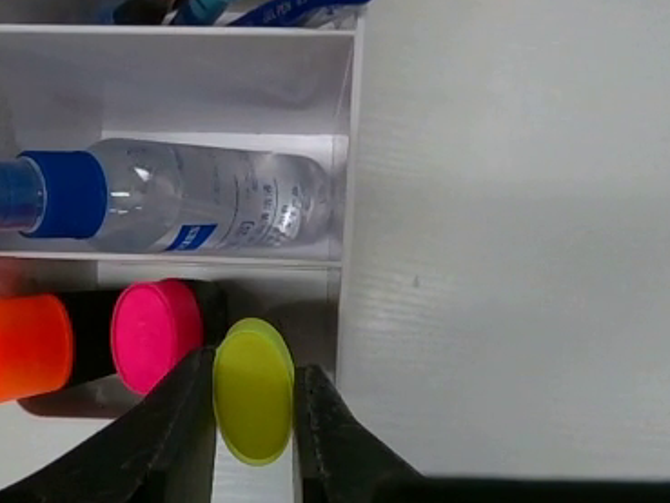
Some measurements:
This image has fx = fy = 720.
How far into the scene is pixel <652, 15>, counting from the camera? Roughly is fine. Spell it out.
Twenty-seven centimetres

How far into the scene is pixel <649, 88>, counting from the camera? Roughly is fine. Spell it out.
Twenty-seven centimetres

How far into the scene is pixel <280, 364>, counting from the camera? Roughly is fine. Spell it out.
Fourteen centimetres

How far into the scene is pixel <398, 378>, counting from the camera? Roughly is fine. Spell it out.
Twenty-seven centimetres

